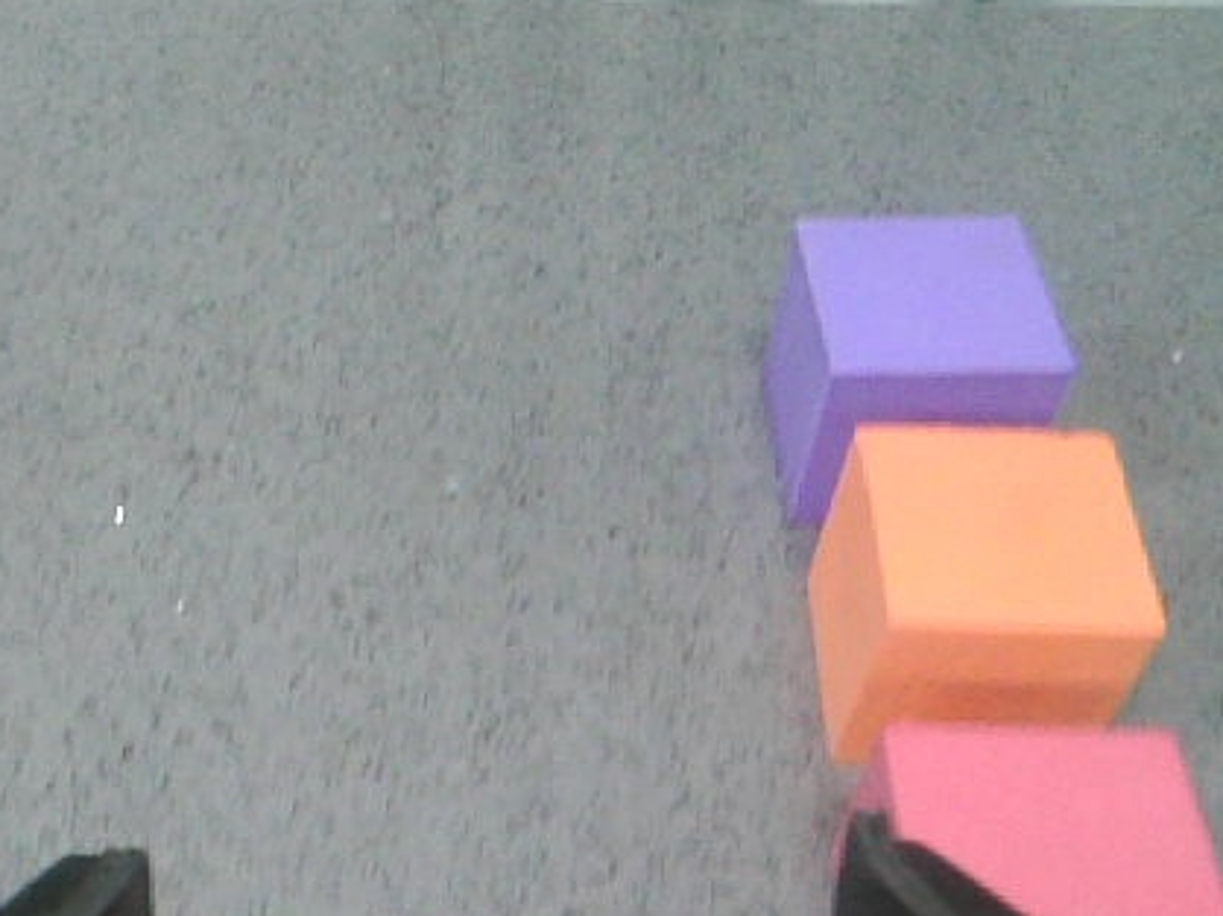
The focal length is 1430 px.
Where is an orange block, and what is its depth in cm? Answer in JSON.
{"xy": [981, 580], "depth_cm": 31.0}
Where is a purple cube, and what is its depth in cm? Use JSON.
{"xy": [914, 317], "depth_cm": 36.5}
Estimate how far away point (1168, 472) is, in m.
0.41
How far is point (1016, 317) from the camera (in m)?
0.36
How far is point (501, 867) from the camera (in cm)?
33.5
